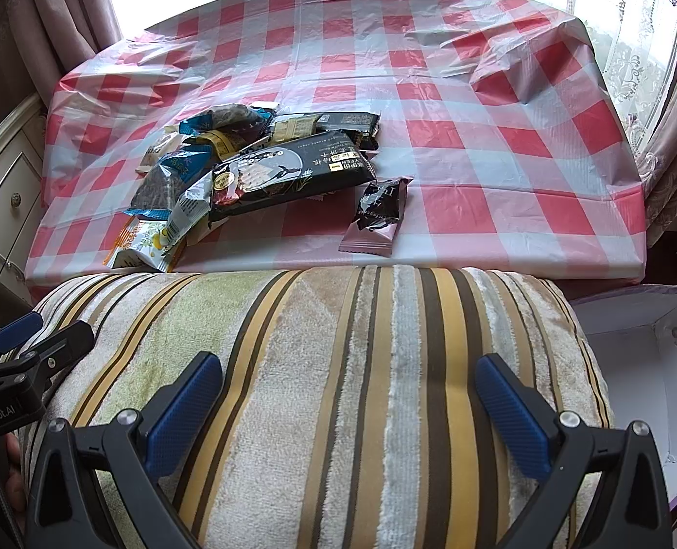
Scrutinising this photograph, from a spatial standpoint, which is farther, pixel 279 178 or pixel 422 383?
pixel 279 178

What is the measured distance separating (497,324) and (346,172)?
0.15 meters

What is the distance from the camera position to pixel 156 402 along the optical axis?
75 millimetres

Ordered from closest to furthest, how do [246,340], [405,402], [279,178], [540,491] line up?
1. [540,491]
2. [405,402]
3. [246,340]
4. [279,178]

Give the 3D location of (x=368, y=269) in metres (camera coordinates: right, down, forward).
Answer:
(0.016, -0.003, 0.163)

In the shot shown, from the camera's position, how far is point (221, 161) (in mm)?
254

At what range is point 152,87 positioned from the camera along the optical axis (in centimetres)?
40.8

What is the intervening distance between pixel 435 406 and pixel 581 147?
0.35m

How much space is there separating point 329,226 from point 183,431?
0.18 meters

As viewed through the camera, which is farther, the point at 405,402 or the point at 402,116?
the point at 402,116

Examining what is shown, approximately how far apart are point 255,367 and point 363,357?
0.140ft

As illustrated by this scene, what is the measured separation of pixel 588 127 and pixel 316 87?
0.36m

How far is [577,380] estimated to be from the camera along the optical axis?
9.9cm

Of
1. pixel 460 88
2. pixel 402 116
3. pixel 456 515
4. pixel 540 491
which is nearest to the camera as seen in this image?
pixel 540 491

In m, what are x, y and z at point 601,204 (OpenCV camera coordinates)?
(0.272, -0.071, 0.214)

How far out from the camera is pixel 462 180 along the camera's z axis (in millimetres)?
241

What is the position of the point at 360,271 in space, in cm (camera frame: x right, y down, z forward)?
(1.2, -0.2, 15.9)

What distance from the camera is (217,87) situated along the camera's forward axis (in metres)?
0.42

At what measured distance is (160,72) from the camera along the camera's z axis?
40.8 centimetres

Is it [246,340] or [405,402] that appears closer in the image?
[405,402]

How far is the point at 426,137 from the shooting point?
0.912 ft

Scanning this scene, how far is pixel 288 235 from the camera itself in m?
0.23

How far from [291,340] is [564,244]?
0.23 m
